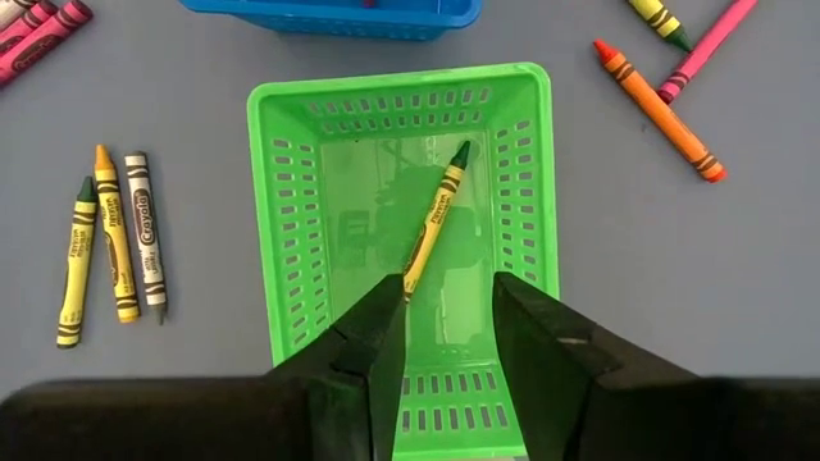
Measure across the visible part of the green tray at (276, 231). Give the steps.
Real size ≈ 11.2 cm
Opposite edges: (263, 278), (558, 256)
Size in the image = √((558 − 263)² + (278 − 256)²) = 296 px
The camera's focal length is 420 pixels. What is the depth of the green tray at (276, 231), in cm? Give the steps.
Depth = focal length × real size / size in the image = 420 × 11.2 / 296 = 15.9 cm
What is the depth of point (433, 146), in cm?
21.0
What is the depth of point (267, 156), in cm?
15.9
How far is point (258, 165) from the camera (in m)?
0.155
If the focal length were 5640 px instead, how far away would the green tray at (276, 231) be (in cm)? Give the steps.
Depth = focal length × real size / size in the image = 5640 × 11.2 / 296 = 213.4 cm
